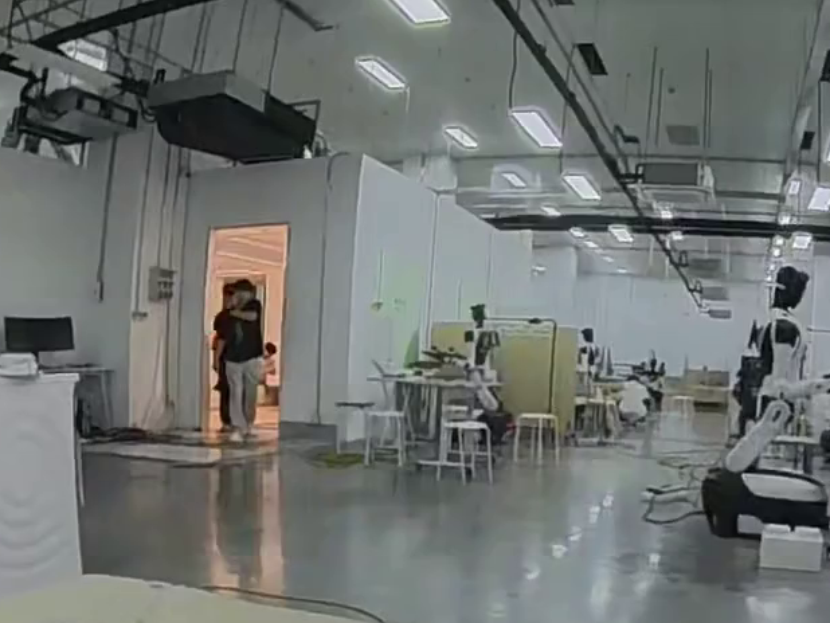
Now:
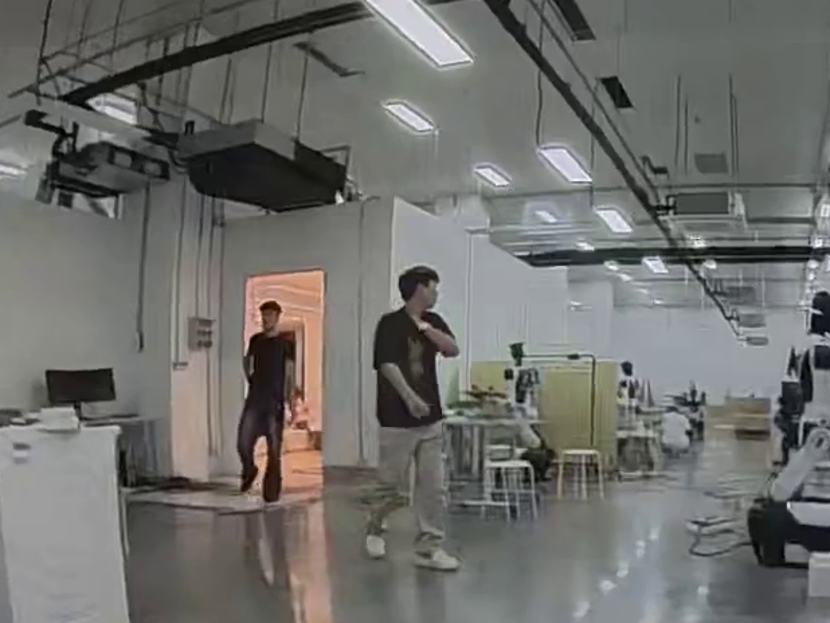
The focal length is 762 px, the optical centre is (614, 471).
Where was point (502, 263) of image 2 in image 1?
[468, 225]
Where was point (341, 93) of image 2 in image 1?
[315, 47]
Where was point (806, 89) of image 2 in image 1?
[782, 66]
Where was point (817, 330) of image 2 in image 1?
[779, 305]
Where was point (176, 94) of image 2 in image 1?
[149, 42]
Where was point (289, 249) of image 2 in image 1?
[254, 202]
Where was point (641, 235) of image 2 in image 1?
[608, 203]
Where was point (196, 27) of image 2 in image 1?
out of view
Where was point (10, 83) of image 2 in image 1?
out of view
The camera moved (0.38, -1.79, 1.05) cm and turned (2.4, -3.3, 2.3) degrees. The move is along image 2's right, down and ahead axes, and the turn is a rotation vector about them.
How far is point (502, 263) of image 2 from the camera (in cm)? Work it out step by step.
Match in image 1: (468, 225)
Lens distortion: too large to triangulate
Depth ≈ 801.1 cm
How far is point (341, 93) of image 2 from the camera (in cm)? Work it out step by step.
Match in image 1: (315, 47)
Lens distortion: too large to triangulate
Depth ≈ 756.8 cm
